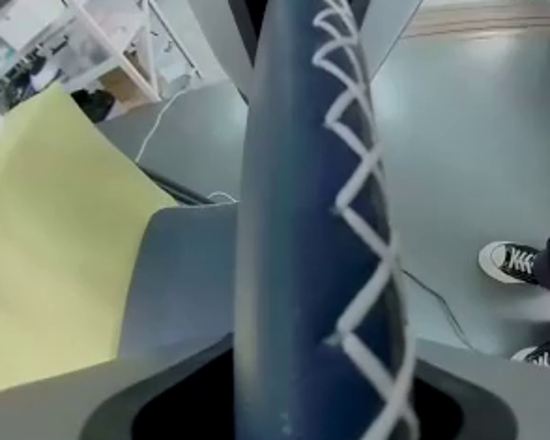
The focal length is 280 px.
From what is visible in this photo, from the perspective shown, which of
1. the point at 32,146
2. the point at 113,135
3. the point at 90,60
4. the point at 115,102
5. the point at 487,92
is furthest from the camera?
the point at 115,102

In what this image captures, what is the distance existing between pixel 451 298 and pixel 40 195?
3.098ft

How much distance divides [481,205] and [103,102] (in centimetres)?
254.2

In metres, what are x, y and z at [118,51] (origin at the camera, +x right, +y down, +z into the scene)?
(-0.873, -0.902, 1.289)

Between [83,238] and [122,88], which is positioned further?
[122,88]

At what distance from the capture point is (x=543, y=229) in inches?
25.06

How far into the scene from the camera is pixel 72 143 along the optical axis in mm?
439

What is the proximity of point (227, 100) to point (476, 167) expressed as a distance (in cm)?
119.6

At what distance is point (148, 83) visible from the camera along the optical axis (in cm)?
163.2

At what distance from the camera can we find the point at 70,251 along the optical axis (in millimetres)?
420

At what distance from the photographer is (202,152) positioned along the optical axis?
129.5 centimetres

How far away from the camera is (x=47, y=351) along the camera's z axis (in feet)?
1.160

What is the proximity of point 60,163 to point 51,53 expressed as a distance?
148.0 cm

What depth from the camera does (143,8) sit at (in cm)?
149.2

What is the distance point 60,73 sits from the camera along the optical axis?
57.44 inches

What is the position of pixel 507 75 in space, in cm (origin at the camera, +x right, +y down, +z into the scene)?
(96.3, -58.0, 86.1)

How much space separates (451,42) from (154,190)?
4.744 feet

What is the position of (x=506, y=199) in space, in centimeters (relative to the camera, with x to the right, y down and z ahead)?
(71.2, -5.0, 71.7)

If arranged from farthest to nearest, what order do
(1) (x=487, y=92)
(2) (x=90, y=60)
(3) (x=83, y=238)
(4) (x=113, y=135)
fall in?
1. (4) (x=113, y=135)
2. (2) (x=90, y=60)
3. (1) (x=487, y=92)
4. (3) (x=83, y=238)

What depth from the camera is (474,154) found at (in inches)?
31.96

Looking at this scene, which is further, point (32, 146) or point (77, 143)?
point (77, 143)

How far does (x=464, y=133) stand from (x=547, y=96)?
0.426 m
